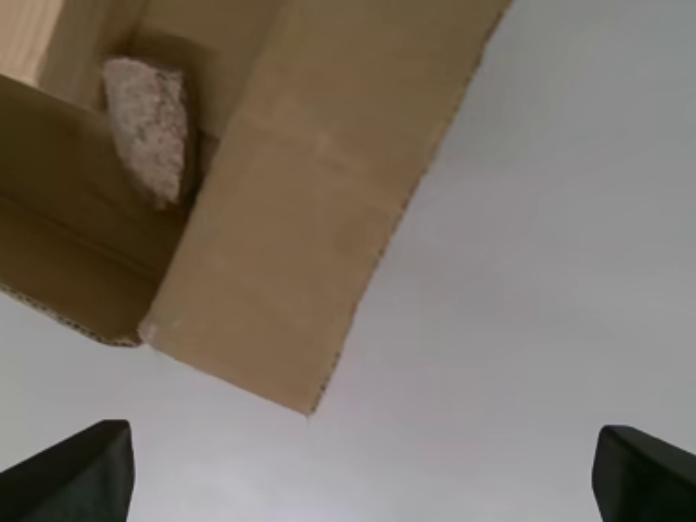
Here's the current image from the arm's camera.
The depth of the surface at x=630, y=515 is 9.6cm.
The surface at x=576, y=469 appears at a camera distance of 32.3cm.
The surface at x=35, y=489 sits 7.6cm from the camera.
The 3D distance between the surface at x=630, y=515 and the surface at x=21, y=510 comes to 7.7cm.
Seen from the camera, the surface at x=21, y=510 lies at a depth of 7.1cm.
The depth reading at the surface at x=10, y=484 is 7.7cm.
